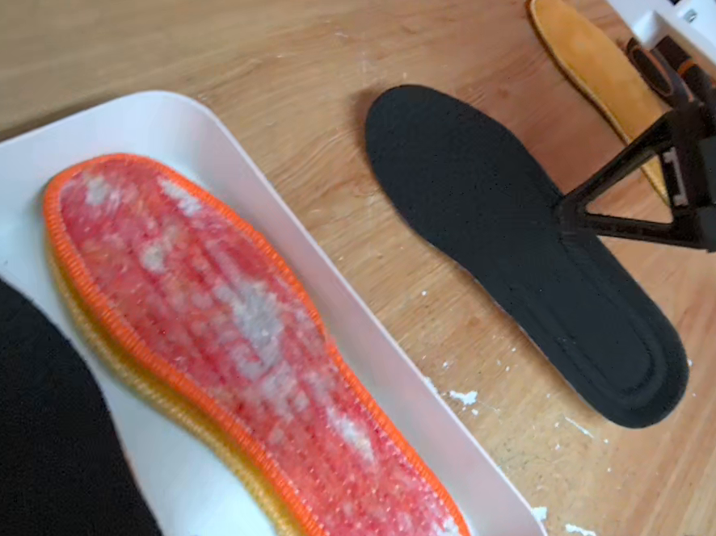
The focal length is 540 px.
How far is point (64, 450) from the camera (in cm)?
18.0
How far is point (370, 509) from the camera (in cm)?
22.4
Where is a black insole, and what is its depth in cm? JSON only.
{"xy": [461, 177], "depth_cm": 34.4}
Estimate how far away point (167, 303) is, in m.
0.222
